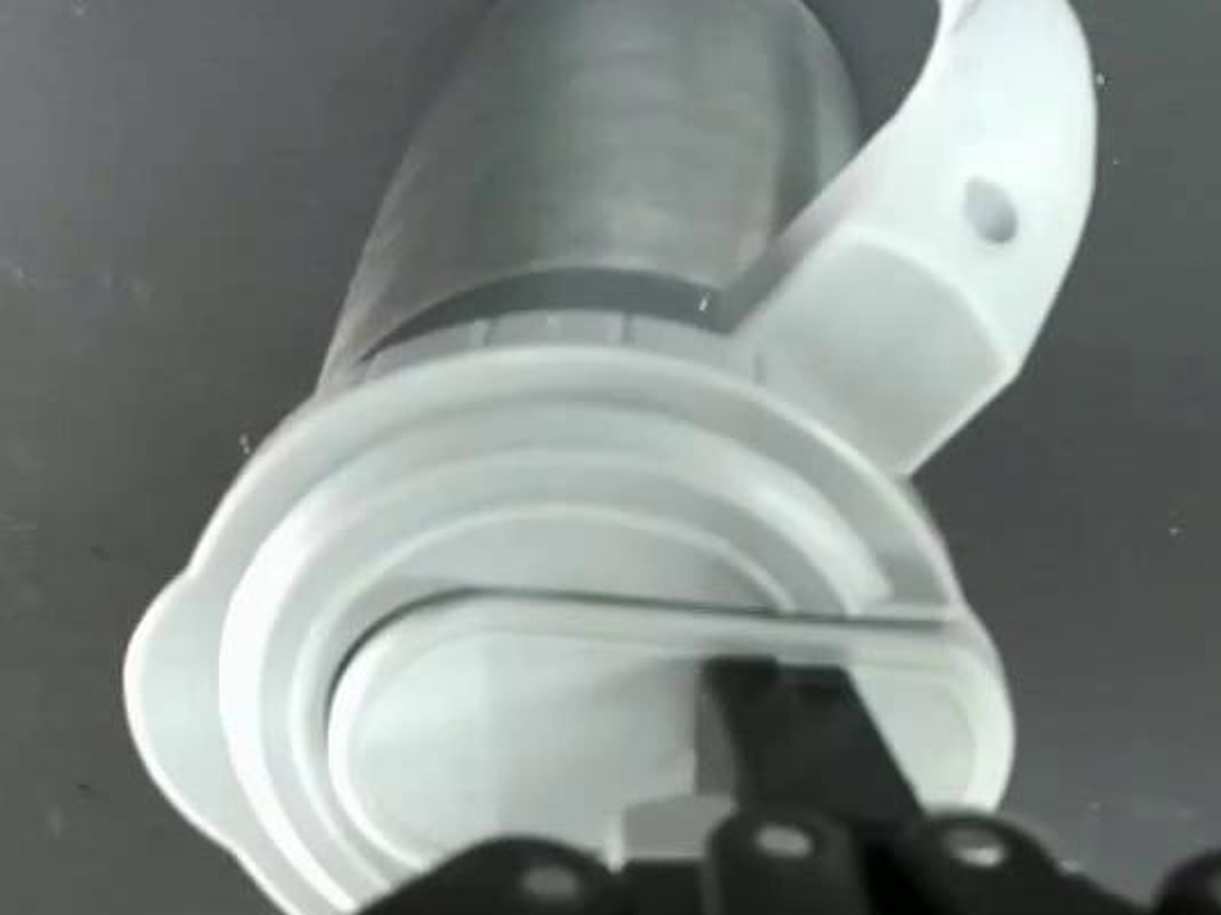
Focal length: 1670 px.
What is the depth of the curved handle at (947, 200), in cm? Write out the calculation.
Real span ~ 2.6 cm
Endpoints: (858, 156), (1070, 263)
Apparent span = sqrt((1070 - 858)**2 + (263 - 156)**2) = 237 px
Depth = focal length * real span / apparent span = 1670 * 2.6 / 237 = 18.3 cm
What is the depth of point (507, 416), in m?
0.160
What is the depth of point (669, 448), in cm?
15.9
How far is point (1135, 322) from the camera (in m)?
0.387
